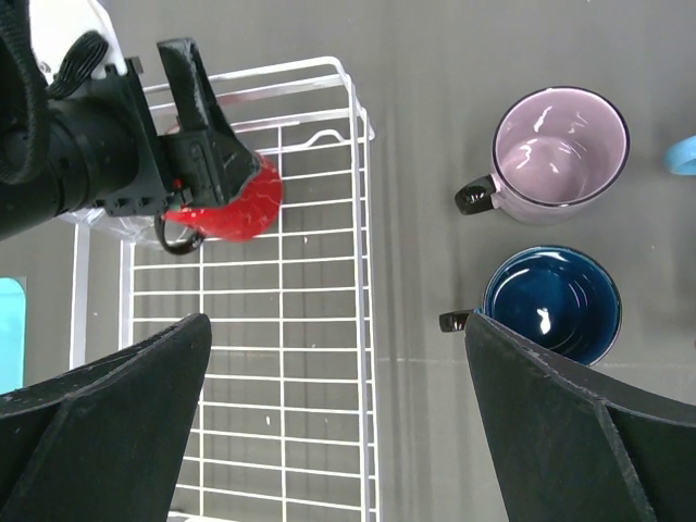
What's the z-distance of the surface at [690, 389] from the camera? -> 33.4 cm
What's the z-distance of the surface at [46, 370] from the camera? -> 51.2 cm
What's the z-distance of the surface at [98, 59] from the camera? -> 23.1 cm
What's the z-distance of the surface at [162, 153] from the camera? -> 26.1 cm
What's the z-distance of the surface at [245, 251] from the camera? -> 45.4 cm
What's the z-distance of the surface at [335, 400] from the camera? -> 41.1 cm
